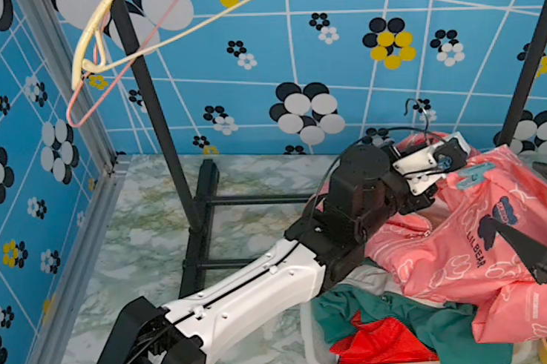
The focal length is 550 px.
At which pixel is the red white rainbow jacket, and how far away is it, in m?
(383, 342), 0.843 m
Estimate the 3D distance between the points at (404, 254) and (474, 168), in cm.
18.3
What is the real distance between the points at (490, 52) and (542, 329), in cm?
60.3
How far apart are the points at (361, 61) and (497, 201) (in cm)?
52.5
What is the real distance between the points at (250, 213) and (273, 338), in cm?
29.2
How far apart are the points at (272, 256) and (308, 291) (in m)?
0.057
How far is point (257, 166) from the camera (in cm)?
122.4
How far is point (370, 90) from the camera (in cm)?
114.6
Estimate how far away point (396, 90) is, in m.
1.144
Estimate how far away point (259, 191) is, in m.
1.172
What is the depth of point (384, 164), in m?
0.617
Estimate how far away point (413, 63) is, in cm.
109.2
